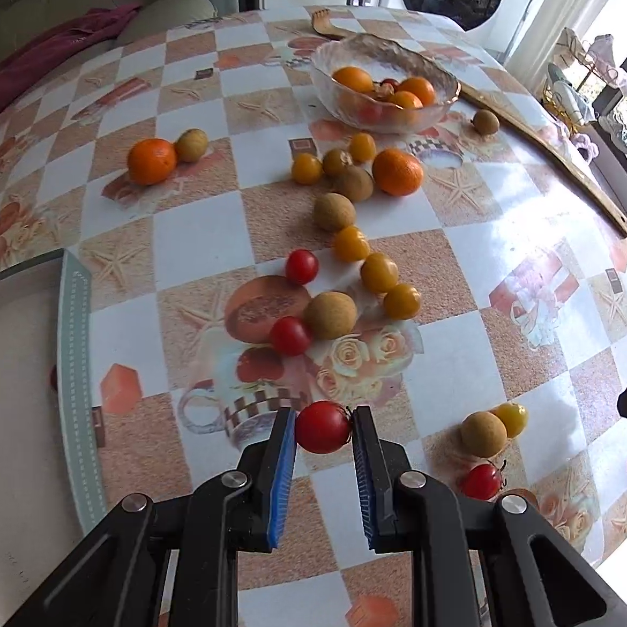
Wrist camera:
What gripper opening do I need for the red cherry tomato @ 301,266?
1.9 centimetres or so.

